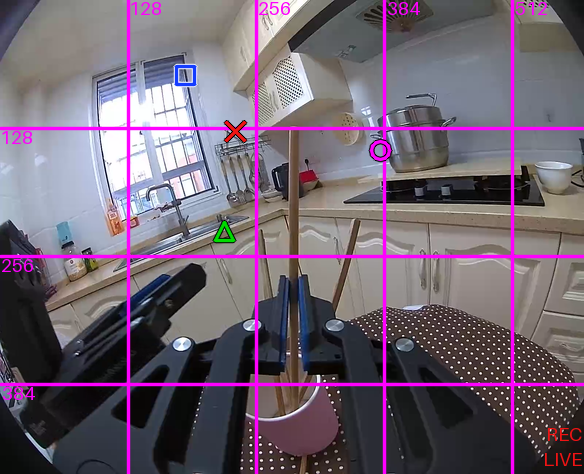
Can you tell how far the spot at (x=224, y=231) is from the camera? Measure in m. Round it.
1.1 metres
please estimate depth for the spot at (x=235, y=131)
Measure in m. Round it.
1.6 metres
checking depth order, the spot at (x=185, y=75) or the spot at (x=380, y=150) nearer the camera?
The spot at (x=380, y=150)
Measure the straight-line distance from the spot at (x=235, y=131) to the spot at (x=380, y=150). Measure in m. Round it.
1.1 metres
